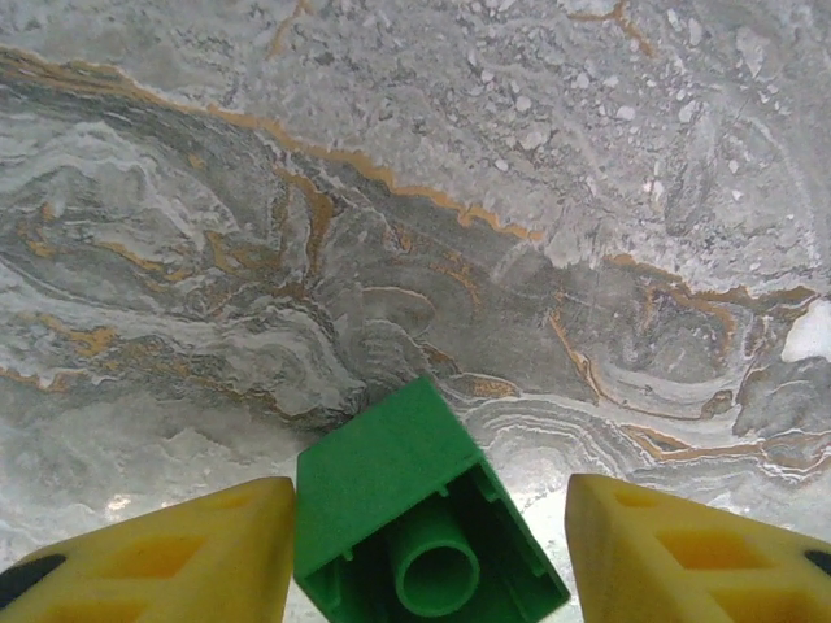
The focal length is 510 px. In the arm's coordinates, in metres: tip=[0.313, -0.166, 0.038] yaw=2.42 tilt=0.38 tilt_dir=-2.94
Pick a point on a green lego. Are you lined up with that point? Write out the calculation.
Green lego: at (413, 535)
Spot straight below the gripper: (429, 504)
Offset right in the image ≈ -0.007 m
Offset up in the image ≈ 0.005 m (as if seen from straight overhead; perspective puts the point's pixel below the landing spot)
Image right, in the arm's axes = (cos(yaw), sin(yaw)) = (cos(2.42), sin(2.42)) = (-0.751, 0.661)
Image up, in the arm's axes = (-sin(yaw), cos(yaw)) = (-0.661, -0.751)
Move = offset right * image right + offset up * image up = -0.007 * (-0.751, 0.661) + 0.005 * (-0.661, -0.751) = (0.002, -0.008) m
Target = tip + move = (0.313, -0.166) + (0.002, -0.008) = (0.315, -0.174) m
Length of the move = sqrt(0.002^2 + (-0.008)^2) = 0.008 m
Lined up (within 0.02 m)? 0.008 < 0.02, so yes
